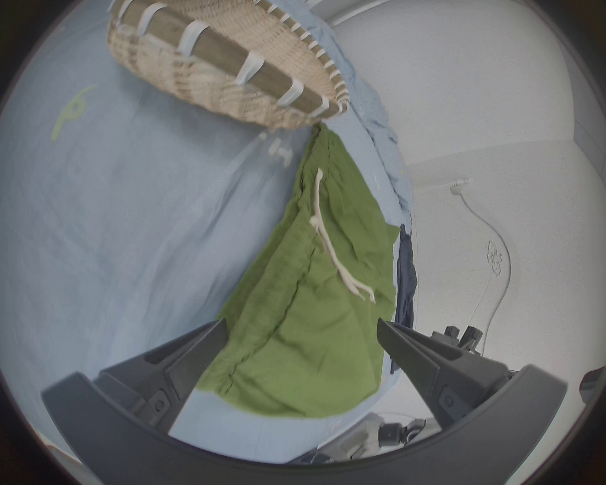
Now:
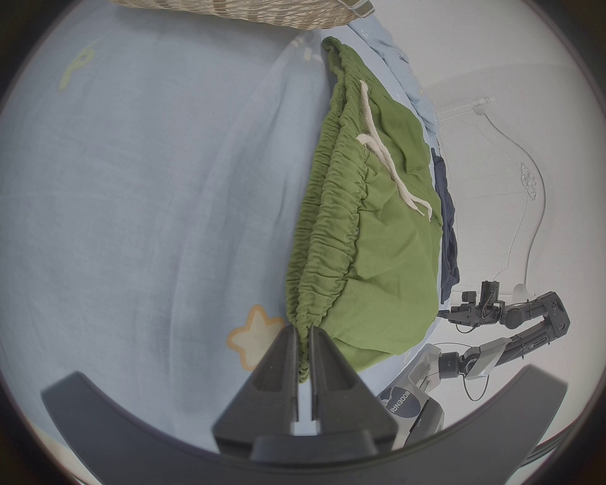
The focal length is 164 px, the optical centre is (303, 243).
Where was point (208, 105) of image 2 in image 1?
[155, 206]
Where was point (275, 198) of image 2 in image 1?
[195, 296]
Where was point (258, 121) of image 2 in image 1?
[195, 226]
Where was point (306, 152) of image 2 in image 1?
[235, 254]
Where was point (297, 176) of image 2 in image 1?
[220, 277]
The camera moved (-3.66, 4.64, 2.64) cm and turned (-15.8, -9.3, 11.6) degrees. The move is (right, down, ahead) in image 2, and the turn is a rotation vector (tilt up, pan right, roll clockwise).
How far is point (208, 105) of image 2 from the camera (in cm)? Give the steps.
Match in image 1: (155, 206)
Lens distortion: too large to triangulate
Estimated depth ≈ 6.6 cm
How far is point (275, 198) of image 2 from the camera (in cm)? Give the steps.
Match in image 1: (195, 296)
Lens distortion: too large to triangulate
Estimated depth ≈ 9.3 cm
